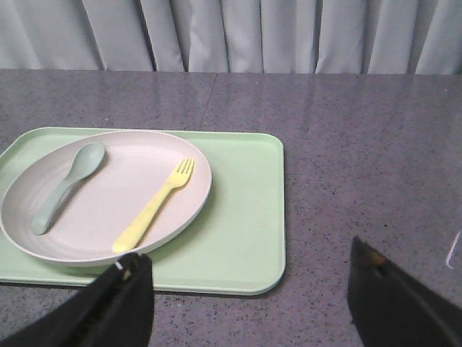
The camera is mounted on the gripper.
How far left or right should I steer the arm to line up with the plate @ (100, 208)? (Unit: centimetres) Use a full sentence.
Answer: To line the gripper up with the plate, it needs to move 16.5 centimetres left.
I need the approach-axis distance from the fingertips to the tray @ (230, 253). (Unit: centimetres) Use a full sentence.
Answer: Along the gripper's pointing direction, the tray @ (230, 253) lies ahead of the fingertips by 22.7 centimetres.
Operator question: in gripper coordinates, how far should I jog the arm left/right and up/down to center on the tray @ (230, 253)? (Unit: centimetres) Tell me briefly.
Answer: Go 1.5 centimetres left and 13.6 centimetres down.
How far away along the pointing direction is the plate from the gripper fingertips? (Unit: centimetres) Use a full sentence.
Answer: The approach-axis offset between the TCP and the plate is 28.9 centimetres.
